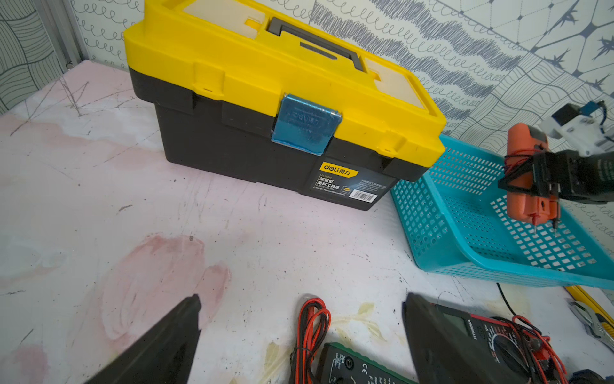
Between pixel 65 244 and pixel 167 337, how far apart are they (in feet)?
0.79

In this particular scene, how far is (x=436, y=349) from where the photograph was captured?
0.249 feet

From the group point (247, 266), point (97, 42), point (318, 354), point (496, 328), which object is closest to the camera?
point (318, 354)

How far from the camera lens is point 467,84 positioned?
0.45m

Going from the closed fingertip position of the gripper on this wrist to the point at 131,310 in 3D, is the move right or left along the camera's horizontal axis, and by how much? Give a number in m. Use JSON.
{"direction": "left", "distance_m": 0.160}

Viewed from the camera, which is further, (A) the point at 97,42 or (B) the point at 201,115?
(A) the point at 97,42

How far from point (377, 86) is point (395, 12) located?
0.21m

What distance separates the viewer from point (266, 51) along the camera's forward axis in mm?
200

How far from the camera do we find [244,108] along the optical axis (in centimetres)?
22.3

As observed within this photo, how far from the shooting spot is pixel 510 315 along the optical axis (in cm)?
34.6

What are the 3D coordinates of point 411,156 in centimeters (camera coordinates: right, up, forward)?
(13.2, 3.5, 26.2)

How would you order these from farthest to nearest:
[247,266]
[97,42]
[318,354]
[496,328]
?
[97,42], [496,328], [247,266], [318,354]

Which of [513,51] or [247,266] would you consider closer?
[247,266]

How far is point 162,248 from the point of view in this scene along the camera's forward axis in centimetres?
24.1

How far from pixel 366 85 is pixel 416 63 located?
273mm

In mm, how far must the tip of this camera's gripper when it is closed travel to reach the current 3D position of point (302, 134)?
182

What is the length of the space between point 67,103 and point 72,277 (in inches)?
10.11

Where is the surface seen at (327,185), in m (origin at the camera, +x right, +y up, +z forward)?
(0.037, 0.003, 0.326)

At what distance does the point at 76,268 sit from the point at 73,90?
281 millimetres

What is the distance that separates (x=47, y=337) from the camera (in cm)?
17.4

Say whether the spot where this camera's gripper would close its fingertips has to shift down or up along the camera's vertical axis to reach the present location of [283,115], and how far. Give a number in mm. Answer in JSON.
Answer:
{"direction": "up", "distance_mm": 121}

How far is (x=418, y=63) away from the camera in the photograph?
0.42 meters

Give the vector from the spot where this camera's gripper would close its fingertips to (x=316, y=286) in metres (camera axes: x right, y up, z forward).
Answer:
(0.017, -0.067, 0.176)

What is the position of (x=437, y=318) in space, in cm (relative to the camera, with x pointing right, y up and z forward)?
(4.9, -4.5, 7.8)

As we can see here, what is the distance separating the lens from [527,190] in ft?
1.27

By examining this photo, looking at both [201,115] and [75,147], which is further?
[75,147]

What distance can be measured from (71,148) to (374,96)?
37.7 centimetres
